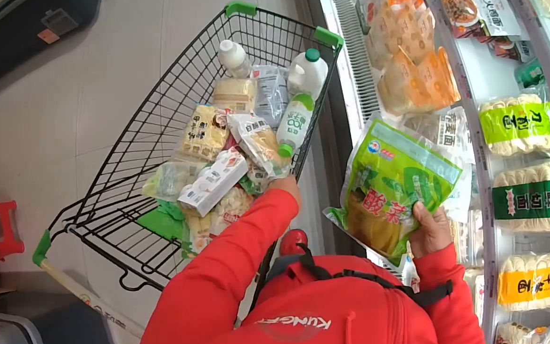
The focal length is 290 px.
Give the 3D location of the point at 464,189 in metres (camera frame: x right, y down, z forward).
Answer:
(0.600, 0.039, 0.783)

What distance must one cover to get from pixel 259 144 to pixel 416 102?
49.5 centimetres

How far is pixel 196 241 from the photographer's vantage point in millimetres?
698

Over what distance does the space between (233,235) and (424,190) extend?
0.311 meters

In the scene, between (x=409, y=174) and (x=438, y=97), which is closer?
(x=409, y=174)

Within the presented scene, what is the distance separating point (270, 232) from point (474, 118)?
0.579 metres

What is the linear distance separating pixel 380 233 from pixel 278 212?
184 millimetres

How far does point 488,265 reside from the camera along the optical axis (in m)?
0.566

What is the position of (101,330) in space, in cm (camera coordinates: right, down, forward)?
(-65.9, 56.9, 83.1)

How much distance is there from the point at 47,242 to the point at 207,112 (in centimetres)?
58.0

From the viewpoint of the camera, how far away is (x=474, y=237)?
744mm

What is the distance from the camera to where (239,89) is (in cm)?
91.9

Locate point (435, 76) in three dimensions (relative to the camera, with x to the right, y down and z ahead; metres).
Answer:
(0.493, -0.311, 0.775)

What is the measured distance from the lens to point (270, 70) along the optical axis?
92.3 centimetres

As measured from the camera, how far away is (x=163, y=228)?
2.302ft

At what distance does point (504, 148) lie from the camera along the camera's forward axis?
1.696 ft

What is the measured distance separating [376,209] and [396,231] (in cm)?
5.6

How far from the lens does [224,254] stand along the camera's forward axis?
42.4 centimetres

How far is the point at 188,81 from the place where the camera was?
2.587 feet
